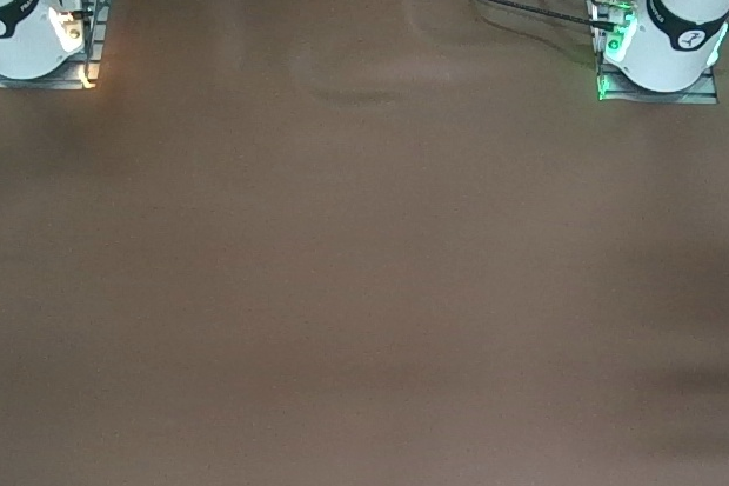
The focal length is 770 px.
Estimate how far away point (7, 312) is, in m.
1.125
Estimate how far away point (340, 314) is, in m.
1.123
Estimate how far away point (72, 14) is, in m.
1.256
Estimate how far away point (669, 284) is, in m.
1.141
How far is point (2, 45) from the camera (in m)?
1.194
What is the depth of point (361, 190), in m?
1.193
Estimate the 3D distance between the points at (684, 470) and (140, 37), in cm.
108.8
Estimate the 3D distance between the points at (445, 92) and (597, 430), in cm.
59.0
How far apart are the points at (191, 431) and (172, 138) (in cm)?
48.0
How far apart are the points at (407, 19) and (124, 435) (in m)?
0.800
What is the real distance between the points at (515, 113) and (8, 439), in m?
0.912
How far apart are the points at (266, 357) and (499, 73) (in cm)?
60.7
